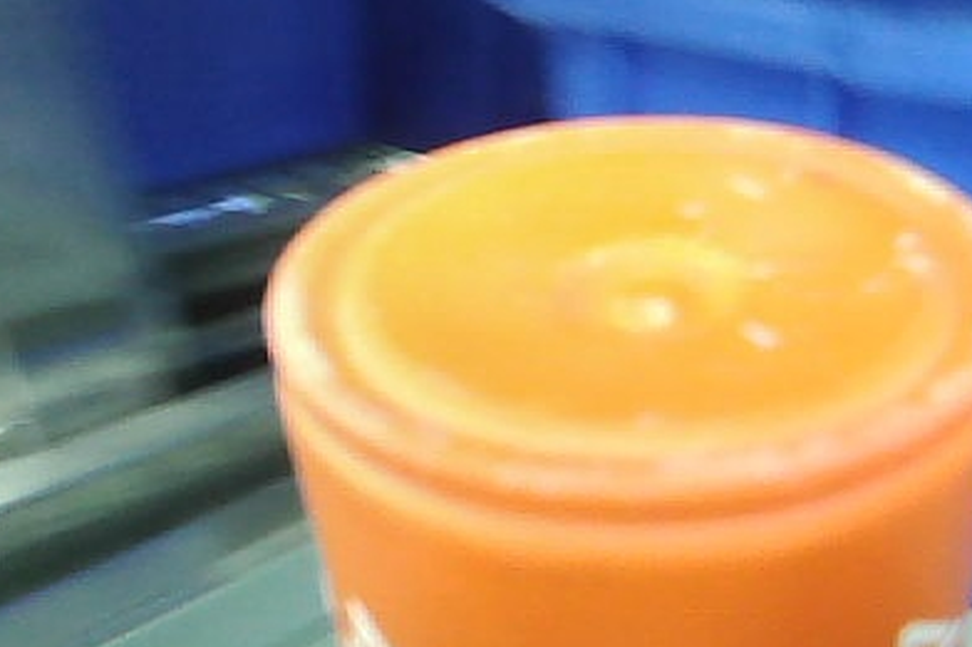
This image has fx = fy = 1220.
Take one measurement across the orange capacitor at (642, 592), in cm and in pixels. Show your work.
Physical size ≈ 3.9 cm
Edges: (331, 592), (970, 592)
Size in pixels = 970 - 331 = 639 px
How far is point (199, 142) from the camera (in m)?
0.598
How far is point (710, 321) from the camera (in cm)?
7.3
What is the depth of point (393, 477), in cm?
6.4
